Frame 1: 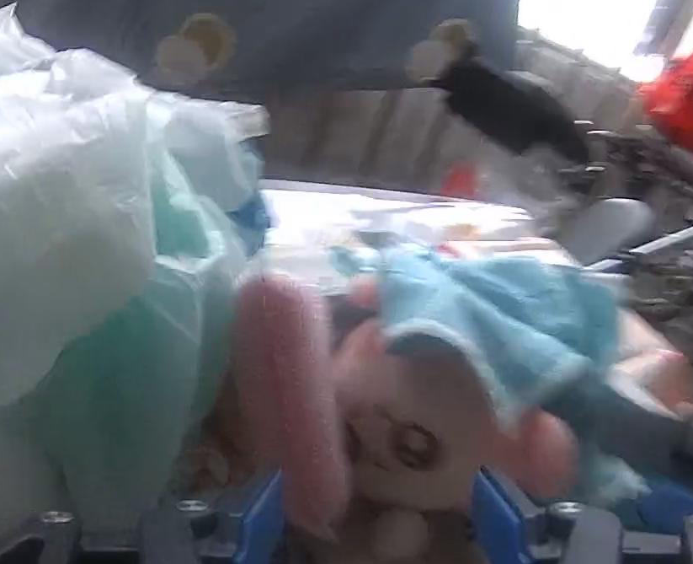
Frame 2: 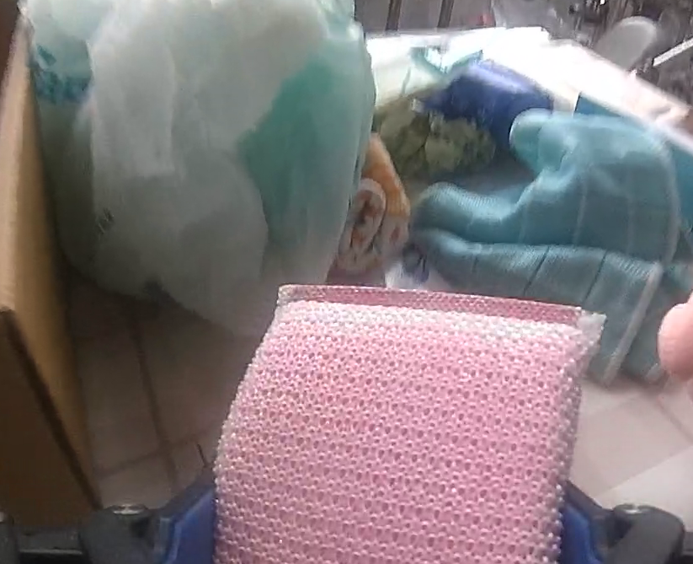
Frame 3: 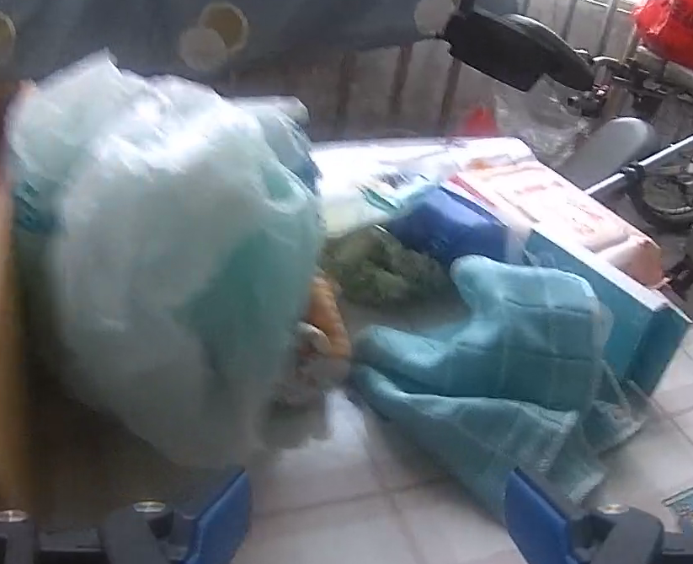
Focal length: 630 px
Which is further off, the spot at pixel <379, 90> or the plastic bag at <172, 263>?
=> The spot at pixel <379, 90> is more distant.
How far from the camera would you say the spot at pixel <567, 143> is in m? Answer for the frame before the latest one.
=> The camera is 0.33 m from the spot at pixel <567, 143>.
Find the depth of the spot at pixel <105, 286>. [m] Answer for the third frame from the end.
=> Roughly 0.15 m from the viewpoint.
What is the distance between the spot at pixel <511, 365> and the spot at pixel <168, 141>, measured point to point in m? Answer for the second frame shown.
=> Somewhere around 0.16 m.
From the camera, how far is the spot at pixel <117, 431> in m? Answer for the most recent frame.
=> Approximately 0.35 m.
